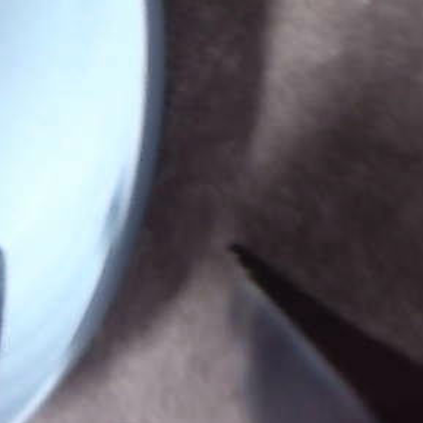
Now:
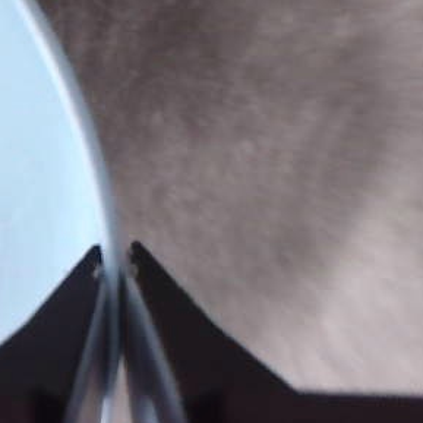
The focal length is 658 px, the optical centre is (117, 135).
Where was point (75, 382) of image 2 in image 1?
on the gripper
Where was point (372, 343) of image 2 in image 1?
out of view
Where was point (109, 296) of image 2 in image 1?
on the gripper
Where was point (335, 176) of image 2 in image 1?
out of view
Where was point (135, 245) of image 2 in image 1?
on the gripper
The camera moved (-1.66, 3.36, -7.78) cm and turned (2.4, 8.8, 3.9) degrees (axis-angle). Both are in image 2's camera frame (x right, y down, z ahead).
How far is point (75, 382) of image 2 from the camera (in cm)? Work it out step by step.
In image 1: it moves with the camera, so can't triangulate
Estimated depth ≈ 8.2 cm
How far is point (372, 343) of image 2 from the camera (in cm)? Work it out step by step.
In image 1: out of view, so can't triangulate
Estimated depth ≈ 18.9 cm
